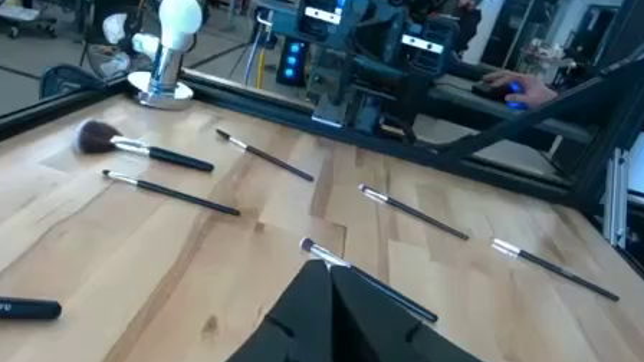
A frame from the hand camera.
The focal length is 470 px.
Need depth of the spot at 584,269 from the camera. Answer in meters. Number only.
0.42

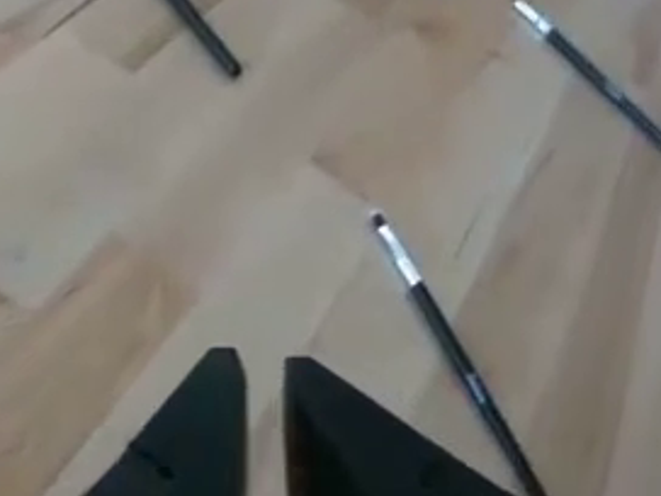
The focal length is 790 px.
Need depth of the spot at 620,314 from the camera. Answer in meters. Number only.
0.38

